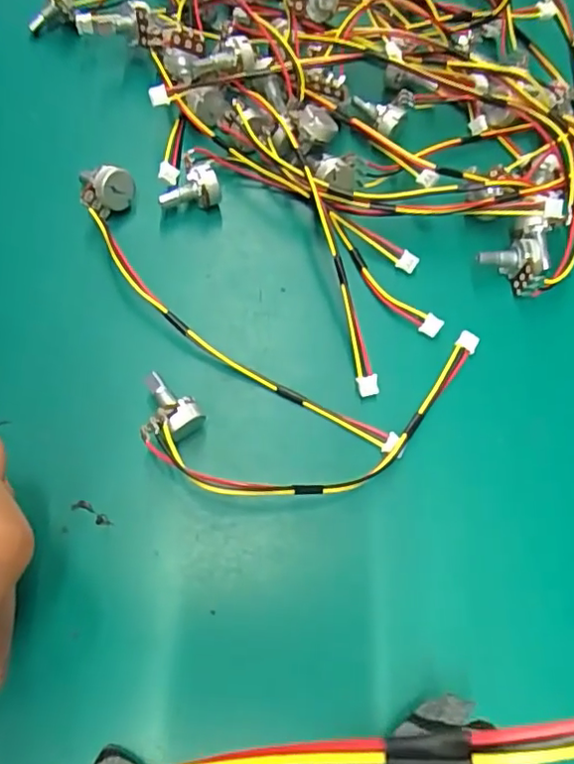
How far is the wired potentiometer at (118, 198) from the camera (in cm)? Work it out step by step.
Endpoints: (93, 169), (383, 453)
Physical span ≈ 15.2 cm
Span in pixels = sqrt((383 - 93)^2 + (453 - 169)^2) = 406 px
Focal length ≈ 600 px
Depth = focal length * physical span / span in pixels = 600 * 15.2 / 406 = 22.5 cm
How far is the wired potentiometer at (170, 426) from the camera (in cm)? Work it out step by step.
Endpoints: (141, 430), (466, 362)
Physical span ≈ 11.5 cm
Span in pixels = sqrt((466 - 141)^2 + (430 - 362)^2) = 332 px
Depth = focal length * physical span / span in pixels = 600 * 11.5 / 332 = 20.8 cm
